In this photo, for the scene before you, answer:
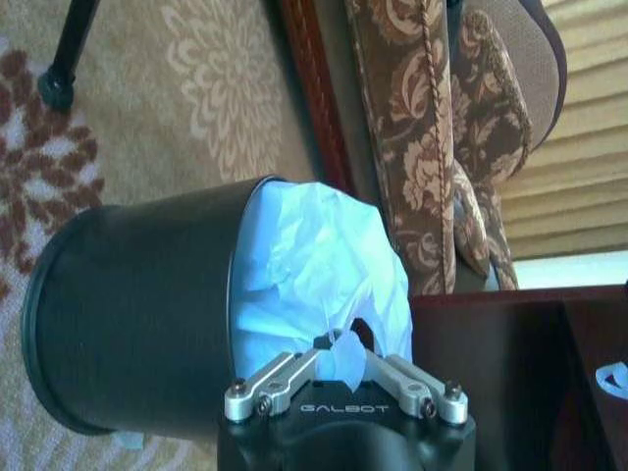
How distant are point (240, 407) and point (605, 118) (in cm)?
309.3

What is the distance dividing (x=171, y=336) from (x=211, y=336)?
4.4cm

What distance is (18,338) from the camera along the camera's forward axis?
33.1cm

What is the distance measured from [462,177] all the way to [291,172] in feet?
2.509

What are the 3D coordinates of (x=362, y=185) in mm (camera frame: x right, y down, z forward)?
(146, -131, 1047)

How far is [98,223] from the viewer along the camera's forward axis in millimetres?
362

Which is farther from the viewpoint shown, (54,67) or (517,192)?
(517,192)

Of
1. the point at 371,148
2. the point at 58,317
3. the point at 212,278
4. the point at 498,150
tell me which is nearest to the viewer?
the point at 212,278

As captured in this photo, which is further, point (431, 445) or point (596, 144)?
point (596, 144)

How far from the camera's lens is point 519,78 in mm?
1581

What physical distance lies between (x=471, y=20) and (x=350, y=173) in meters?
0.742

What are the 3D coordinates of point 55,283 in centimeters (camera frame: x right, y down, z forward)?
(-28.6, 3.6, 34.3)

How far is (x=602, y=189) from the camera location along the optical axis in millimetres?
2555

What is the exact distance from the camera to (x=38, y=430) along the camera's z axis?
342 mm

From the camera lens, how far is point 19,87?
0.348 meters

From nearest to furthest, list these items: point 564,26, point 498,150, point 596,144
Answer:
point 498,150 < point 564,26 < point 596,144

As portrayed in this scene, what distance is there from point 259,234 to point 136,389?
16.4cm

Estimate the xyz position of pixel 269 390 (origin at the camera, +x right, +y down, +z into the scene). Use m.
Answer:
(-0.020, 0.047, 0.131)

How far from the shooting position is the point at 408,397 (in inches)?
5.04

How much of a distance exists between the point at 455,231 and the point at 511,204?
1901mm

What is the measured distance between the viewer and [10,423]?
0.321m

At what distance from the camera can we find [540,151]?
8.095 feet

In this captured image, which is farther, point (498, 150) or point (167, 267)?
point (498, 150)
